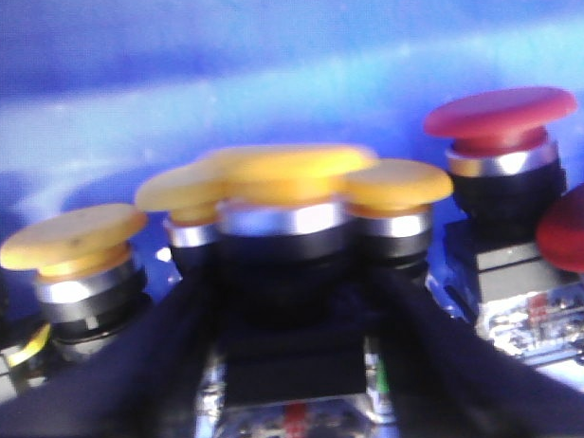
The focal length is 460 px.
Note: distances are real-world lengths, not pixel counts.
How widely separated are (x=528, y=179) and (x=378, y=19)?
0.217ft

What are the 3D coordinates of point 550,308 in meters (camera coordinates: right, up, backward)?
(0.073, -0.025, -0.135)

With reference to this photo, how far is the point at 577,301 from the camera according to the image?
134 millimetres

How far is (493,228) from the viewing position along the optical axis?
0.434 ft

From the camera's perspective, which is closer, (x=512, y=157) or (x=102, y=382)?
(x=102, y=382)

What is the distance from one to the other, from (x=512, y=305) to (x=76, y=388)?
0.377 ft

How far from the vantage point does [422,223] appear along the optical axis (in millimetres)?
126

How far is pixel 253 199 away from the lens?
103 mm

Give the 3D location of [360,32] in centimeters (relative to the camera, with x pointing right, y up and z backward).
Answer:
(2.2, 5.9, -14.5)

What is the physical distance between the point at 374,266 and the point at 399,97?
0.190 ft

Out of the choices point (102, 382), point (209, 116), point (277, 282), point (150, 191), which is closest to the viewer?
point (102, 382)

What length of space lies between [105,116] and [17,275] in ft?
0.193

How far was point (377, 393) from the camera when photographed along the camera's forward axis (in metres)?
0.116

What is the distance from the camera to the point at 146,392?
70 mm

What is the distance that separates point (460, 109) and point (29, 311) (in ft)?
0.482

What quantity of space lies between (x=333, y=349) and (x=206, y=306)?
0.030 metres

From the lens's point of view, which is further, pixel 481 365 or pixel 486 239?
pixel 486 239

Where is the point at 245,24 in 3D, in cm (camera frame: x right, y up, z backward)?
(-1.5, 6.1, -14.3)

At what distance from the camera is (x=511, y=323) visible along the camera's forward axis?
13.7cm

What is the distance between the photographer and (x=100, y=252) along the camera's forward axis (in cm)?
12.6

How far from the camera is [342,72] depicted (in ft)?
0.481

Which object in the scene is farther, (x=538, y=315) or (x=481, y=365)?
(x=538, y=315)

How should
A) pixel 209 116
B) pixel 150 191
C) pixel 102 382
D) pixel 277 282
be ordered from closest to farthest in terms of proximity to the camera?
pixel 102 382, pixel 277 282, pixel 150 191, pixel 209 116
